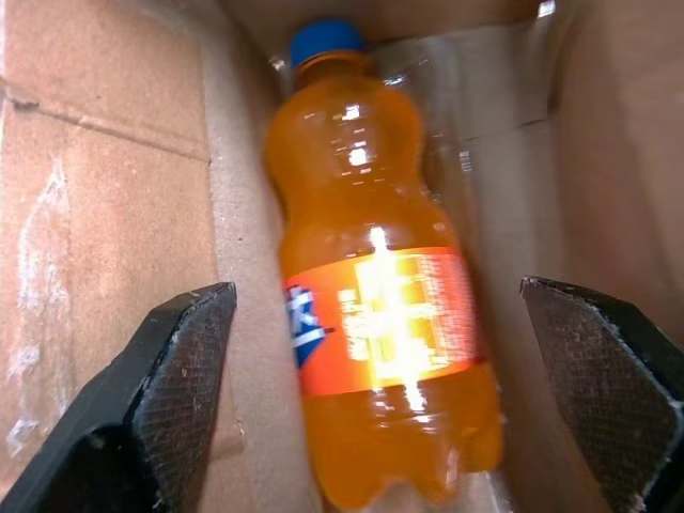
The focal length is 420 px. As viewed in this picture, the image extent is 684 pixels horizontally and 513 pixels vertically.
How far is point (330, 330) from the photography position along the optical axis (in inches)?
4.44

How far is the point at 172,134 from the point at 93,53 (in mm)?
24

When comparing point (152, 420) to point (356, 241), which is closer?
point (152, 420)

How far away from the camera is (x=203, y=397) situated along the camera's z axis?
0.269 ft

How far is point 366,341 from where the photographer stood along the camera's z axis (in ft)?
0.360

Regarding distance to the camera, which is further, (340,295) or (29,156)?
(340,295)

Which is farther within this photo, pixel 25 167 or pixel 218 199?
pixel 218 199

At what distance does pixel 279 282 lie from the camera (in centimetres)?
12.5

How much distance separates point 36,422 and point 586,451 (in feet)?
0.325

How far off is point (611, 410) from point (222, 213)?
0.329 feet

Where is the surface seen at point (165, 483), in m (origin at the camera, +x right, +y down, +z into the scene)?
(-0.027, 0.036, 0.066)

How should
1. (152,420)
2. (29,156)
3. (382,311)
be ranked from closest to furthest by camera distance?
(152,420) < (29,156) < (382,311)

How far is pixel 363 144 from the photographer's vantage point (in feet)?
0.415

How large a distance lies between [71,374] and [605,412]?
9.7 cm

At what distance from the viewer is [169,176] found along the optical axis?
107 millimetres

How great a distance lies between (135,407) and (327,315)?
0.060 metres

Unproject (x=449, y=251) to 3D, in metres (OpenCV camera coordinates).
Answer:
(0.033, -0.001, 0.122)

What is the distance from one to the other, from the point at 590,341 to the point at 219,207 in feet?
0.309

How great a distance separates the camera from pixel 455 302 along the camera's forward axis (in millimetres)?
117

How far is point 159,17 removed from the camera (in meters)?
0.117

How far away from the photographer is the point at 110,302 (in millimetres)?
86

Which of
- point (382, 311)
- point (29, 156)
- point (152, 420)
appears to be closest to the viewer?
point (152, 420)

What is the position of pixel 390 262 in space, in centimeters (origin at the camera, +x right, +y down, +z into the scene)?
(1.5, 0.2, 11.3)
